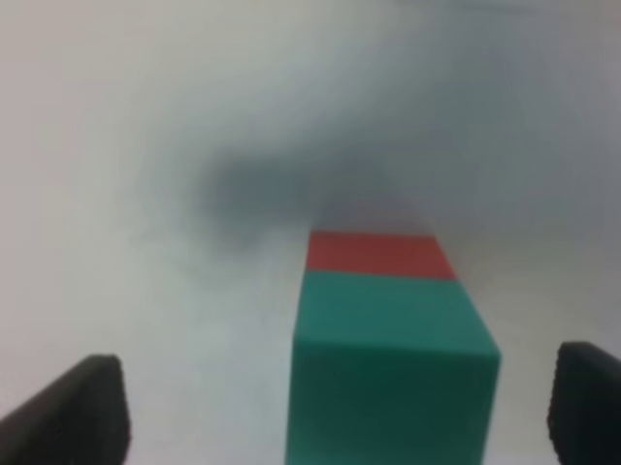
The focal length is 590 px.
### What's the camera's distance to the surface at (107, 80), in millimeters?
Around 170 mm.

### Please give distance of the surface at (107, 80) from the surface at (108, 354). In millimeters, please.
Around 87 mm.

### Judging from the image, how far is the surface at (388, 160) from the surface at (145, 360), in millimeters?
Around 102 mm.

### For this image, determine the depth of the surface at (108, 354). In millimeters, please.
Around 195 mm.

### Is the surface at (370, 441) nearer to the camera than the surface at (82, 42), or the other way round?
The surface at (370, 441).

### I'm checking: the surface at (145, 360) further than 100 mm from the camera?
Yep.

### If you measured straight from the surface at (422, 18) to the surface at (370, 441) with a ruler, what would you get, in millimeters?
Around 111 mm.

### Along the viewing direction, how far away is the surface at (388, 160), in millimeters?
Around 175 mm.

